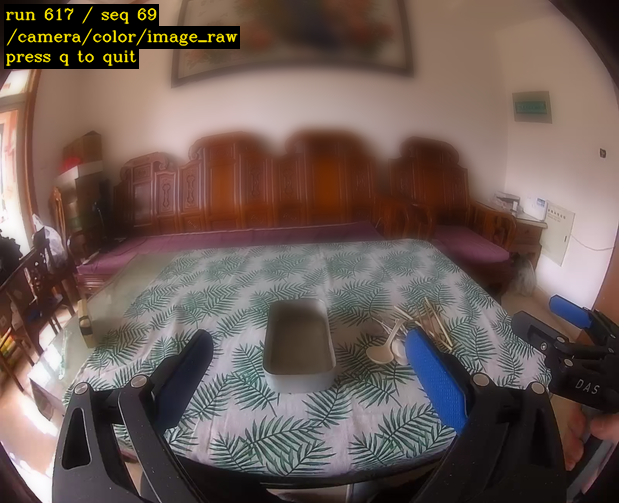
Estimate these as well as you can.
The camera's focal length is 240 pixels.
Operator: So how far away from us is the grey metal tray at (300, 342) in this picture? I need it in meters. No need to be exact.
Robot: 0.5 meters
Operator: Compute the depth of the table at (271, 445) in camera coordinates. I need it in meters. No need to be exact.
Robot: 0.3 meters
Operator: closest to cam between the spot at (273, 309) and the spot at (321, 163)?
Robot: The spot at (273, 309)
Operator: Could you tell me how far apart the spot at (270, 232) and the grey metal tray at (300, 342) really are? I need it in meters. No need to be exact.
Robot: 1.1 meters
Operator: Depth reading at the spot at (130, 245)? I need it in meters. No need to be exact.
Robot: 1.4 meters
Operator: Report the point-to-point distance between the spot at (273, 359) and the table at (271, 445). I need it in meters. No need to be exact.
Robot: 0.2 meters
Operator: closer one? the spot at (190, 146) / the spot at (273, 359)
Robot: The spot at (273, 359)
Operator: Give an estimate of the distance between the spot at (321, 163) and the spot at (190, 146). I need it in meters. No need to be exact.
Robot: 1.0 meters
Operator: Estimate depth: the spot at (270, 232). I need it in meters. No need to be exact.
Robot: 1.5 meters
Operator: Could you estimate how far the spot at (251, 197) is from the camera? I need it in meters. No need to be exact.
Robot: 1.5 meters
